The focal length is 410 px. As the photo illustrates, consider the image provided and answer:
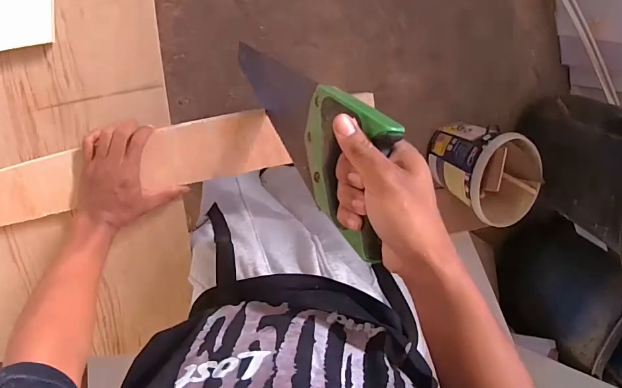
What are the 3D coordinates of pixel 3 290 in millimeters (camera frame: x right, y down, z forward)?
(-491, 156, 507)

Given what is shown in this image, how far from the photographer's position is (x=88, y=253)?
0.414 metres

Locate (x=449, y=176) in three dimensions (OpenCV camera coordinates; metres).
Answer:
(0.497, -0.064, 1.393)

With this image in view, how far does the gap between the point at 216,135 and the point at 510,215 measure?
3.683 feet

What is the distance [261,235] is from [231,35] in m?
0.837

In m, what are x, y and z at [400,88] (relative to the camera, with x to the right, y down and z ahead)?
(0.324, -0.371, 1.387)

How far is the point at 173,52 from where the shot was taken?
1.243m

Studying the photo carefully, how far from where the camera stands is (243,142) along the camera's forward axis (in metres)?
0.552

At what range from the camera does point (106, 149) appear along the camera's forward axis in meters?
0.455

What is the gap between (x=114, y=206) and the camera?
1.564 ft

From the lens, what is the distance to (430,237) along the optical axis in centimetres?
29.9

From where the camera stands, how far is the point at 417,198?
302 millimetres

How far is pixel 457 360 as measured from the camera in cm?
31.8

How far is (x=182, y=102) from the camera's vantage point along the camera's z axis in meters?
1.250
